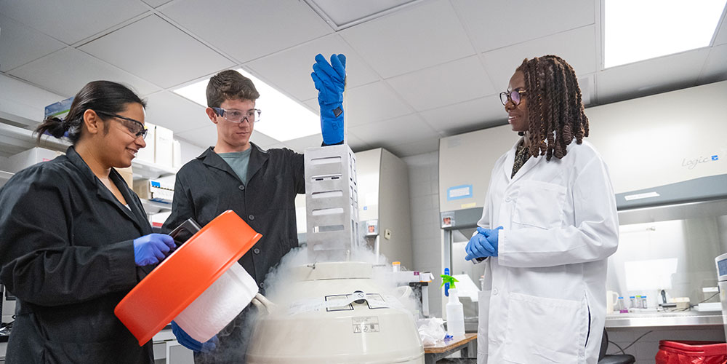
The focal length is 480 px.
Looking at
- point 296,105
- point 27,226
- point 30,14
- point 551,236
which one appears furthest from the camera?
point 296,105

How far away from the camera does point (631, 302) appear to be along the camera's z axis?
3.70 m

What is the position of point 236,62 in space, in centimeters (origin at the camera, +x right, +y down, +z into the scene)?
(-86, -81, 323)

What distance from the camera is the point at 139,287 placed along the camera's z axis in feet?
2.64

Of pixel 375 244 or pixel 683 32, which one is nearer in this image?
pixel 683 32

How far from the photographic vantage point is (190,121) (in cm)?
421

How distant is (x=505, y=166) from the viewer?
157 cm

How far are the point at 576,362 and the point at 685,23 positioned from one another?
2.67 meters

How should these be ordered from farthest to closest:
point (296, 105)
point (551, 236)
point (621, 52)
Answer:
point (296, 105)
point (621, 52)
point (551, 236)

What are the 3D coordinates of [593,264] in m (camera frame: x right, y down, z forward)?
(0.63, 0.23, 1.31)

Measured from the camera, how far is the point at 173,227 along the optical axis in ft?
4.39

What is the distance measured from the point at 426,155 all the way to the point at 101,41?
11.2 feet

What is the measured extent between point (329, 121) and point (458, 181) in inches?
131

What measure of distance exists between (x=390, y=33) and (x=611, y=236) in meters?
2.05

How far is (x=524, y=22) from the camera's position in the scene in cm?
286

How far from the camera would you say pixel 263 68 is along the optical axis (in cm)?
331

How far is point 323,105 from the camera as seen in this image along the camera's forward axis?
1247 mm

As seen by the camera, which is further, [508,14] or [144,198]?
[144,198]

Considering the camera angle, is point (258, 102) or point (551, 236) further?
point (258, 102)

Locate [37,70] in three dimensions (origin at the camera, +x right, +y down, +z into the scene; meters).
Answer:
(-2.24, -0.76, 3.28)

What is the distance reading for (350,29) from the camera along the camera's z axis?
2.89 metres

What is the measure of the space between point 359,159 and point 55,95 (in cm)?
269

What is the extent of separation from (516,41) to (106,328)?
282cm
